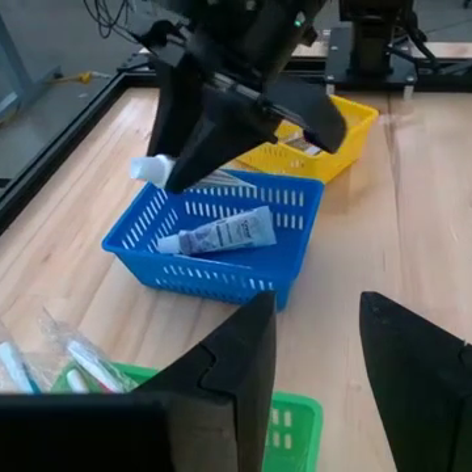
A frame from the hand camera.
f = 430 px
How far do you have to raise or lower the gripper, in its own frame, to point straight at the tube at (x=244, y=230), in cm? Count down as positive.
6
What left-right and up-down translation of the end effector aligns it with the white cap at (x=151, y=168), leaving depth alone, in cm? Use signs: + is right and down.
[-10, 0]
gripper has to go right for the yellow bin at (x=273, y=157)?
No
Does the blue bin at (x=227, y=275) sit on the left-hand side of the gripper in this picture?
Yes
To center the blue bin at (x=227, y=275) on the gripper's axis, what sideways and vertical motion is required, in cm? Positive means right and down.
[-5, 7]
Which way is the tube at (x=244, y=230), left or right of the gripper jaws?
left
